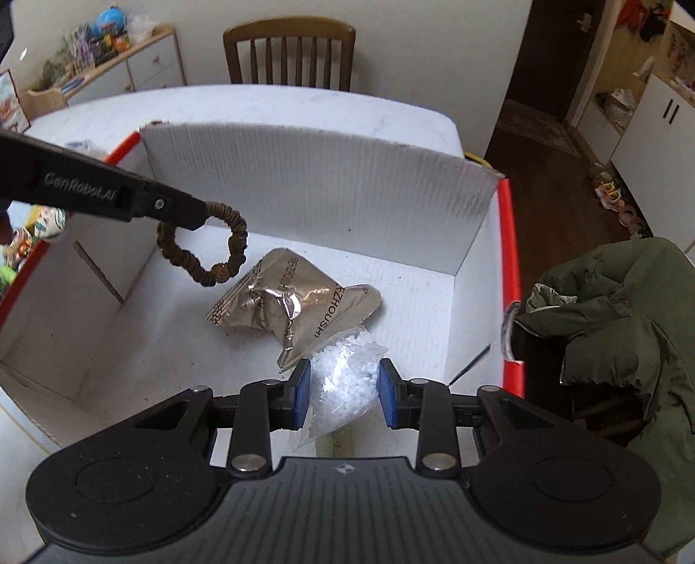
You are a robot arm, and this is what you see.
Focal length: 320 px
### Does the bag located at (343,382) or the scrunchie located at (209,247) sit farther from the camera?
the scrunchie

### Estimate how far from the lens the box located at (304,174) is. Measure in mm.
approx. 217 millimeters

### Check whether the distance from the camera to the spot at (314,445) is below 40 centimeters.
yes

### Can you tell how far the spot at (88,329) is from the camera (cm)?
approx. 19.7 centimeters

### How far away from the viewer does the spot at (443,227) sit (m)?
approx. 0.224 meters

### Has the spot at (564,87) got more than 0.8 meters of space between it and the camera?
yes

